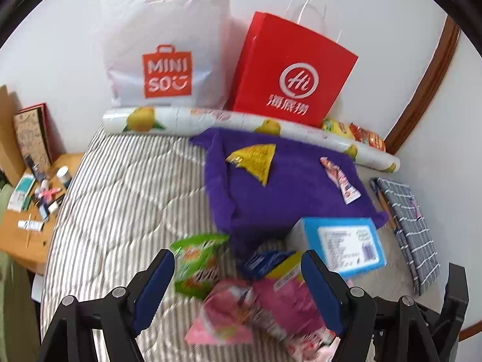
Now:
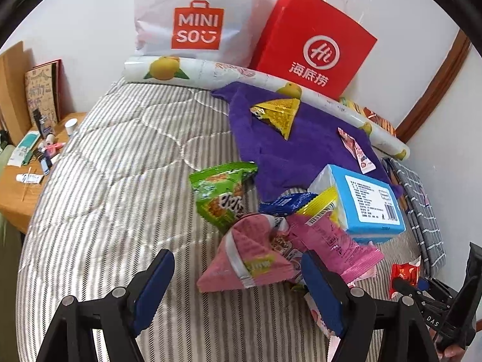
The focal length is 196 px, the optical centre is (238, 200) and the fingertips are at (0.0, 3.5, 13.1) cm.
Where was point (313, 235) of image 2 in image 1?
[279, 298]
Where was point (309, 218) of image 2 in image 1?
[276, 282]
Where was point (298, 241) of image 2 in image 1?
[265, 303]
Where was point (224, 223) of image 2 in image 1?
[202, 292]
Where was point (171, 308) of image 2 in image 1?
[167, 354]
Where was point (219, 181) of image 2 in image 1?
[193, 259]
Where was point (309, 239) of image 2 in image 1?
[275, 302]
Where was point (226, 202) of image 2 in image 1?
[200, 277]
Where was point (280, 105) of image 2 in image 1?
[255, 152]
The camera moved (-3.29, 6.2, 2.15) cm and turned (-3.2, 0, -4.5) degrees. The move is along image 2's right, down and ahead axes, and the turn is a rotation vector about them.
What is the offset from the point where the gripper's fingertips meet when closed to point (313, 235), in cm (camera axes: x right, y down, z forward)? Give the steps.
Match in image 1: (279, 298)
Lens distortion: too large to triangulate
Depth ≈ 16.0 cm
Right of the camera ≈ 6.5 cm
Down from the camera ≈ 3.1 cm
From the fingertips = (right, down, depth) − fingertips = (6.5, 3.1, 16.0) − (0.0, 3.5, 13.1) = (6.5, -0.4, 2.9) cm
Is that point where the fingertips would close? no
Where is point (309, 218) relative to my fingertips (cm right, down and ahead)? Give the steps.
Match in image 1: (276, 282)
Lens distortion: too large to triangulate
Depth ≈ 17.9 cm
Right of the camera ≈ 6.9 cm
Down from the camera ≈ 1.7 cm
From the fingertips = (right, down, depth) − fingertips = (6.9, 1.7, 17.9) − (0.0, 3.5, 13.1) = (6.9, -1.8, 4.8) cm
Is that point where the fingertips would close? no
